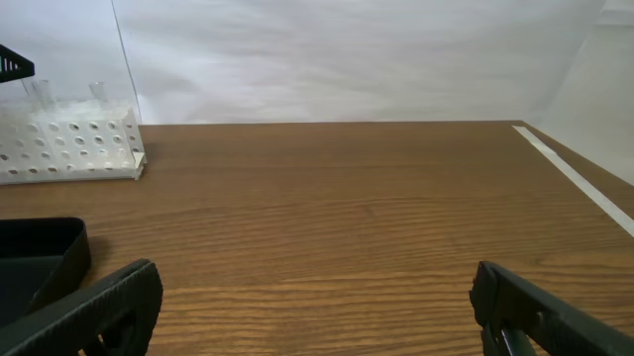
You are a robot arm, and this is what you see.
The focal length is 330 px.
the black tray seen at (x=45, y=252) camera range = 0.315 m
the black tray L-R distance from jaws = 0.269 m left
